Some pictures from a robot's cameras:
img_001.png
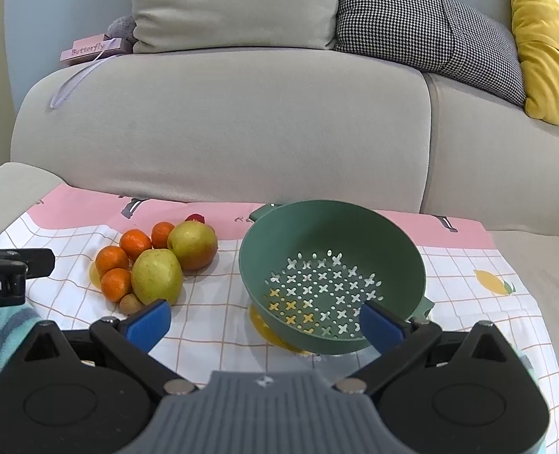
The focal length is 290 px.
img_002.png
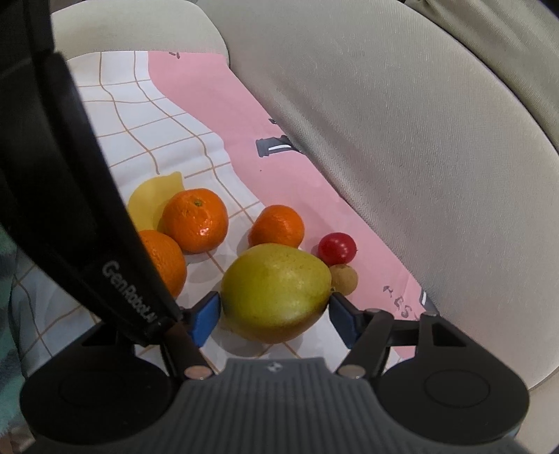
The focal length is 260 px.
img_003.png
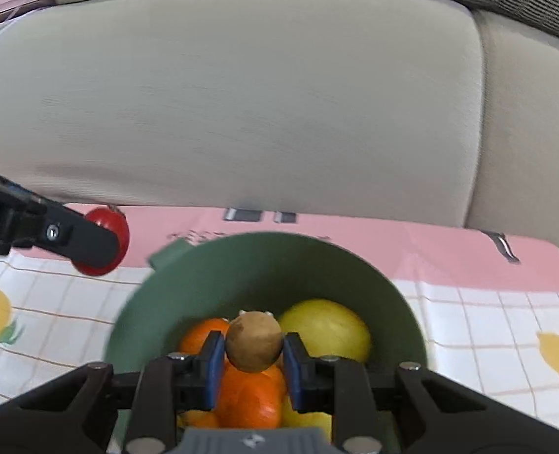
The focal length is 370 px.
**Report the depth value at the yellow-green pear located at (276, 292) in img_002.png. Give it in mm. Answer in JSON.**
{"result_mm": 121}

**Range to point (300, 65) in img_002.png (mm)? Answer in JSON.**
{"result_mm": 303}

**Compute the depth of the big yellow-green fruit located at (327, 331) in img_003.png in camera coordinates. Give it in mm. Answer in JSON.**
{"result_mm": 234}

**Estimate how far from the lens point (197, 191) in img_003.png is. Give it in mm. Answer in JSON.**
{"result_mm": 438}

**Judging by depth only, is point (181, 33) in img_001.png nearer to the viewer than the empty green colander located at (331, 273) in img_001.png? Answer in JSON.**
{"result": false}

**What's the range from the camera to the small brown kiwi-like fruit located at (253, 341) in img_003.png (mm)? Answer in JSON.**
{"result_mm": 134}

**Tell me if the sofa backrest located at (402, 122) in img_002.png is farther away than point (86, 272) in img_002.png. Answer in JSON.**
{"result": true}

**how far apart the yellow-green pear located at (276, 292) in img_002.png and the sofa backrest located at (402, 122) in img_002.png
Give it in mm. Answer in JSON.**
{"result_mm": 253}

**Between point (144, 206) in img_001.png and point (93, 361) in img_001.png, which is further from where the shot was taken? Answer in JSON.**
{"result": "point (144, 206) in img_001.png"}

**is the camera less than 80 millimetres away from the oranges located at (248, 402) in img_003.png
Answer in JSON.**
{"result": false}

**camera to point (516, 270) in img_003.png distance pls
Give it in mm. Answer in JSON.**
{"result_mm": 347}

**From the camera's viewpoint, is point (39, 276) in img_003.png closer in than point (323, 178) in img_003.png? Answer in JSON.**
{"result": true}

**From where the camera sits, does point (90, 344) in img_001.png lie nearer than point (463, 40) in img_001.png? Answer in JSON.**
{"result": true}

